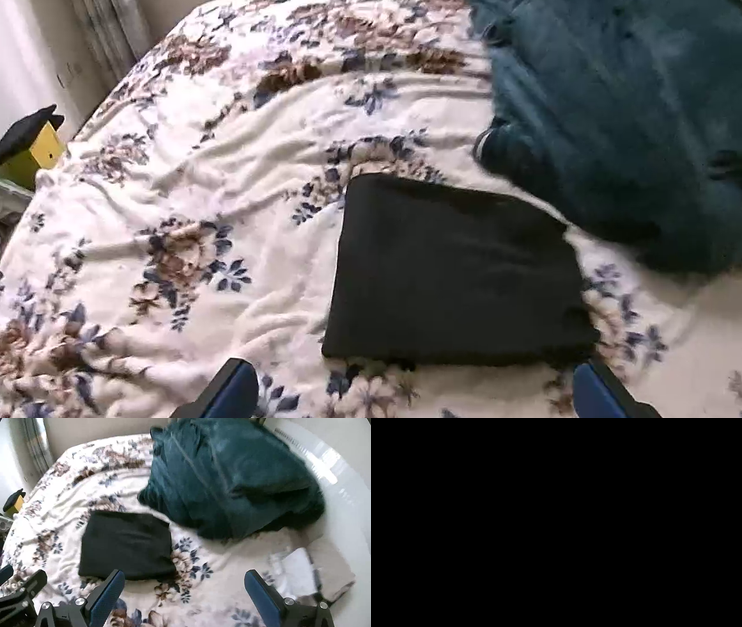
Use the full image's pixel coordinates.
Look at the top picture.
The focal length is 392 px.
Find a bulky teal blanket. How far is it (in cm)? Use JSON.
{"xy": [666, 113], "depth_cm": 44.3}
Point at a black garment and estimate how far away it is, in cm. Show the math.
Pixel: (455, 273)
Edges: (336, 263), (586, 304)
Size in pixels = sqrt((586 - 336)^2 + (304 - 263)^2) = 253 px
Physical size ≈ 29.3 cm
Depth = focal length * physical size / size in pixels = 392 * 29.3 / 253 = 45.4 cm
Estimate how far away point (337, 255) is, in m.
0.485
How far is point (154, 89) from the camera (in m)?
0.733
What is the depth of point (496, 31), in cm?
69.0
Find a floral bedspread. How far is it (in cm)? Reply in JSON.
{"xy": [167, 209], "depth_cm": 51.5}
